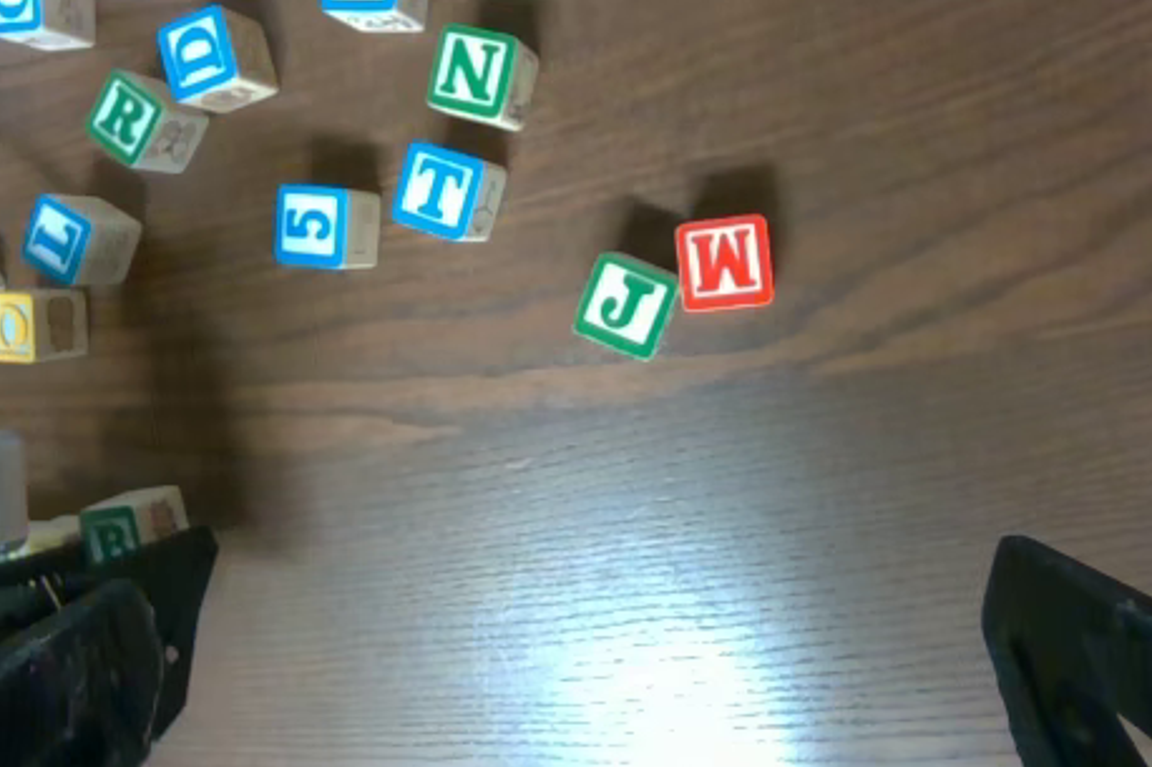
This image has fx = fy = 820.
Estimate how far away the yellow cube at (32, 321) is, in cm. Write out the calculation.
Real span ~ 2.9 cm
Opposite edges: (31, 293), (34, 360)
Span in the image = sqrt((34 - 31)**2 + (360 - 293)**2) = 67 px
Distance from the camera = focal length * real span / span in the image = 820 * 2.9 / 67 = 35.5 cm
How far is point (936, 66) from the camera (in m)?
0.280
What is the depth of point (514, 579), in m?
0.338
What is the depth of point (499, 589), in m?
0.340
